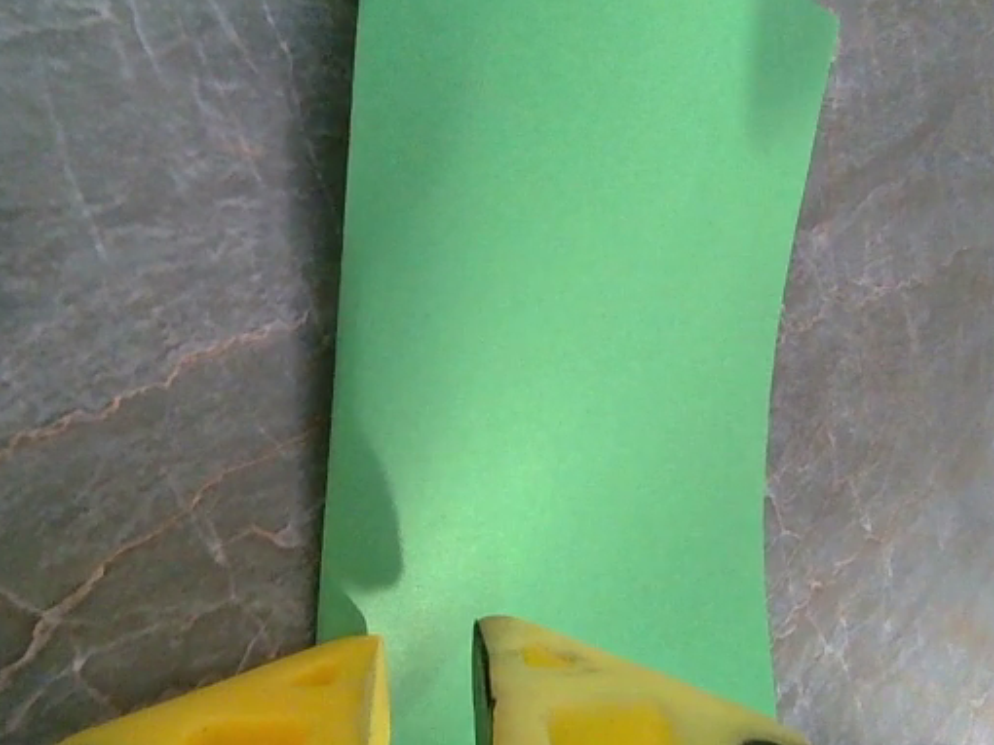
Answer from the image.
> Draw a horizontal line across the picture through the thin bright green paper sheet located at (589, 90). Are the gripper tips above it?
no
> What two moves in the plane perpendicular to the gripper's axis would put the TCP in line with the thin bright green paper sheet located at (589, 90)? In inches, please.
0.9 to the right; 2.4 up
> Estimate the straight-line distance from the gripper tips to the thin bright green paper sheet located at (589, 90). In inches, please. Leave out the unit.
3.1
